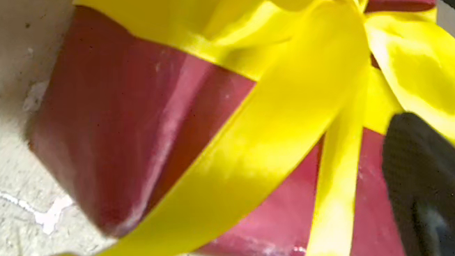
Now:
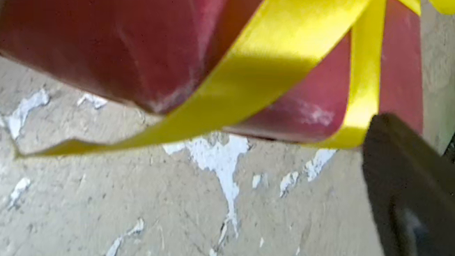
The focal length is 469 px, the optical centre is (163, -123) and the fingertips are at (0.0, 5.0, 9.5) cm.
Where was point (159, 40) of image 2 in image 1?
[118, 179]
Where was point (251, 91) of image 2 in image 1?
[190, 230]
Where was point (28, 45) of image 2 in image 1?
[48, 162]
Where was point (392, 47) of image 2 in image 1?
[374, 186]
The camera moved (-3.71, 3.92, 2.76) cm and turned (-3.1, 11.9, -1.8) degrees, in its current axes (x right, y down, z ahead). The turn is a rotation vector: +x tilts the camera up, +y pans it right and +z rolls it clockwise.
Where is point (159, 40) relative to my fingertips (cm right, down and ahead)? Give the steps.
In image 1: (118, 179)
Lens distortion: small
Without the rotation = (118, 179) rotated by (3.1, -11.9, 1.8) degrees = (10, 153)
Shift in x = 10 - 159 = -149 px
Pixels from centre = 10 - 163 = -153 px
Depth = (focal length * move right - pixels from centre * move ahead) / shift = (469 * (-3.71) - (-153) * 2.76) / (-149) = (-1739.99 - (-422.28)) / (-149) = -1317.71 / (-149) = 8.8 cm
Right of the camera: about -0.1 cm
Down from the camera: about 2.9 cm
Offset = (right, down, depth) - fingertips = (-0.1, 2.9, 8.8) - (0.0, 5.0, 9.5) = (-0.1, -2.1, -0.7) cm
Between the fingers? no
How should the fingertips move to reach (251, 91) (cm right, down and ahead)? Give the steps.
In image 1: (190, 230)
Lens distortion: small
Without the rotation = (190, 230) rotated by (3.1, -11.9, 1.8) degrees = (82, 195)
Shift in x = 82 - 251 = -169 px
Pixels from centre = 82 - 163 = -81 px
Depth = (focal length * move right - pixels from centre * move ahead) / shift = (469 * (-3.71) - (-81) * 2.76) / (-169) = (-1739.99 - (-223.56)) / (-169) = -1516.43 / (-169) = 9.0 cm
Right of the camera: about 1.7 cm
Down from the camera: about 3.8 cm
Offset = (right, down, depth) - fingertips = (1.7, 3.8, 9.0) - (0.0, 5.0, 9.5) = (1.7, -1.2, -0.5) cm
Between the fingers? maybe
